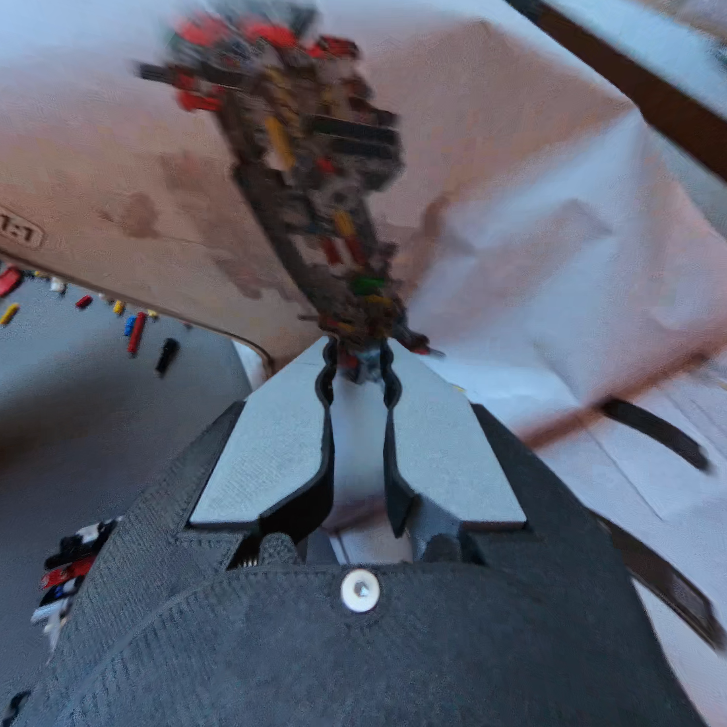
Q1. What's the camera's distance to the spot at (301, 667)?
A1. Approx. 41 mm

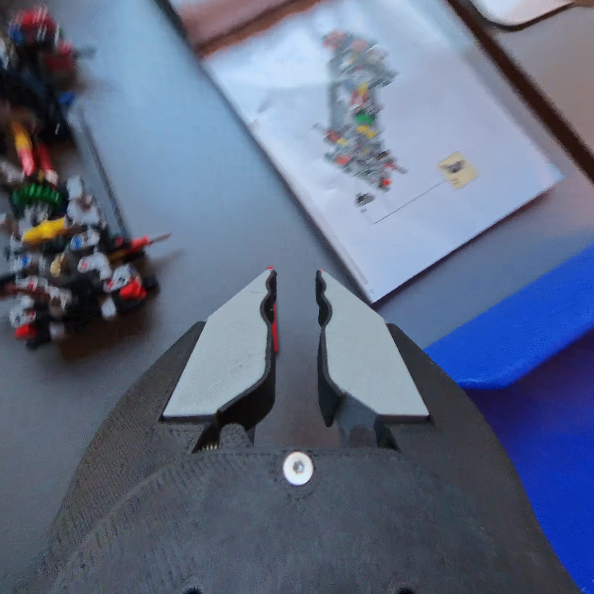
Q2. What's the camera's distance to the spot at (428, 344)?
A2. Approx. 187 mm

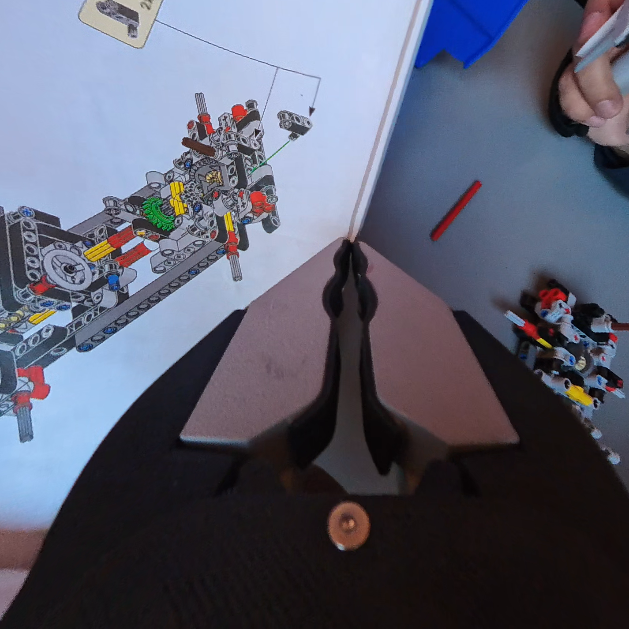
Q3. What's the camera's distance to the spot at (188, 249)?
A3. Approx. 157 mm

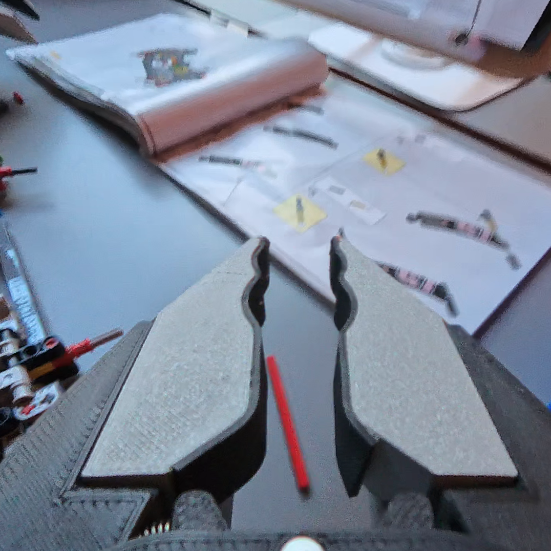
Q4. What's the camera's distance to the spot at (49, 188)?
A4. Approx. 304 mm

